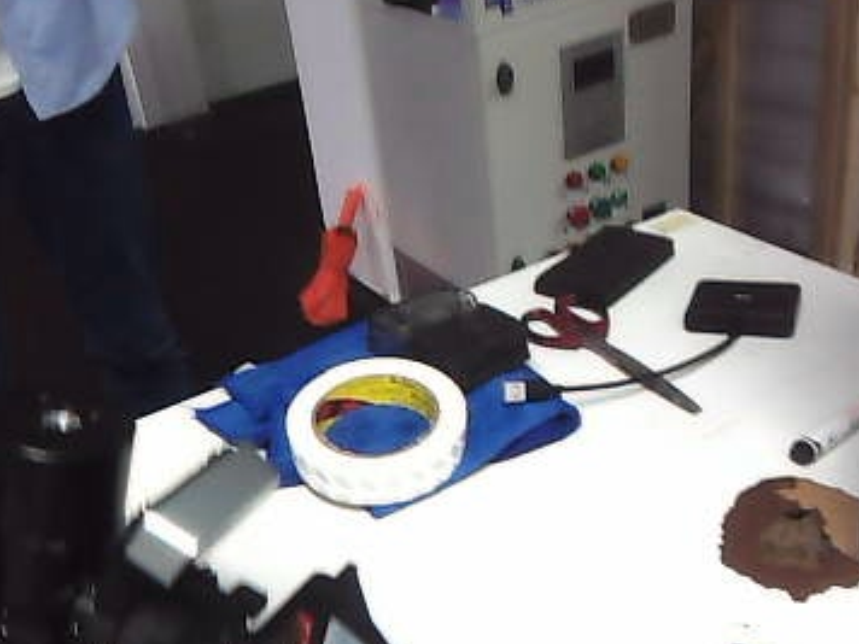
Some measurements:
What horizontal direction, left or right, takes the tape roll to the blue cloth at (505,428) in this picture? right
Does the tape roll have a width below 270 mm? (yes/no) yes
